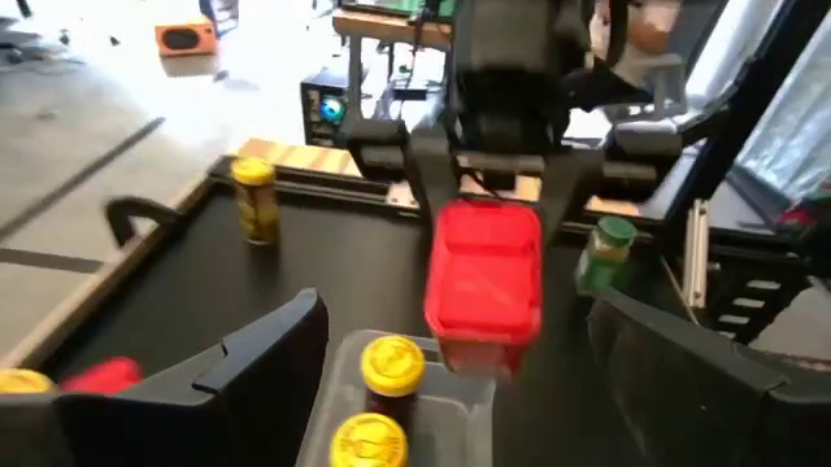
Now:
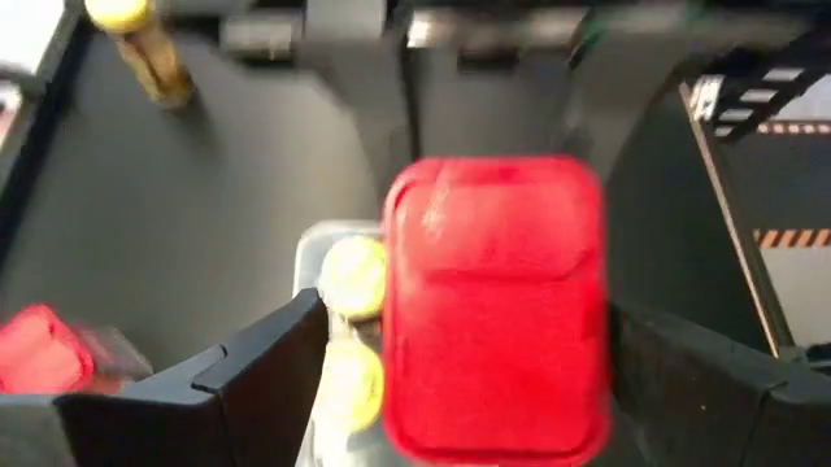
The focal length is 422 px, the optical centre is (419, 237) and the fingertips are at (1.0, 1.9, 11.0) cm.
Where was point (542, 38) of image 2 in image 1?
[526, 166]
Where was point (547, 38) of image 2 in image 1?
[528, 166]
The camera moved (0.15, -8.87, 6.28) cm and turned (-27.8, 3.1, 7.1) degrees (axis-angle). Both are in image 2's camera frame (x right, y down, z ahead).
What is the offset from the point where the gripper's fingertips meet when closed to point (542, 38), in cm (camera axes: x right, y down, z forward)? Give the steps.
In image 1: (526, 166)
Lens distortion: small
Corrected for the turn = (526, 166) rotated by (27.8, -3.1, -7.1) degrees = (498, -98)
Disparity in y = -98 − 38 = -136 px
Pixels from centre = -98 − 237 = -335 px
Depth = (focal length × move down − pixels from centre × move ahead) ÷ disparity = (422 × (-8.87) − (-335) × 6.28) ÷ (-136) = (-3743.14 − (-2103.8)) ÷ (-136) = -1639.34 ÷ (-136) = 12.1 cm
Right of the camera = (x − centre x) × depth ÷ focal length = (542 − 419) × 12.1 ÷ 422 = 3.5 cm
Down from the camera = (y − centre y) × depth ÷ focal length = (38 − 237) × 12.1 ÷ 422 = -5.7 cm
From the fingertips = (right, down, depth) − fingertips = (3.5, -5.7, 12.1) − (1.0, 1.9, 11.0) = (2.5, -7.6, 1.1) cm
Would closing now pinch that exact spot? no
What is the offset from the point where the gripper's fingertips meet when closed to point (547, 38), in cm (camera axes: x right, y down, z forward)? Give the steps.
In image 1: (528, 166)
Lens distortion: small
Corrected for the turn = (528, 166) rotated by (27.8, -3.1, -7.1) degrees = (501, -98)
Disparity in y = -98 − 38 = -136 px
Pixels from centre = -98 − 237 = -335 px
Depth = (focal length × move down − pixels from centre × move ahead) ÷ disparity = (422 × (-8.87) − (-335) × 6.28) ÷ (-136) = (-3743.14 − (-2103.8)) ÷ (-136) = -1639.34 ÷ (-136) = 12.1 cm
Right of the camera = (x − centre x) × depth ÷ focal length = (547 − 419) × 12.1 ÷ 422 = 3.7 cm
Down from the camera = (y − centre y) × depth ÷ focal length = (38 − 237) × 12.1 ÷ 422 = -5.7 cm
From the fingertips = (right, down, depth) − fingertips = (3.7, -5.7, 12.1) − (1.0, 1.9, 11.0) = (2.7, -7.6, 1.1) cm
Would closing now pinch that exact spot? no
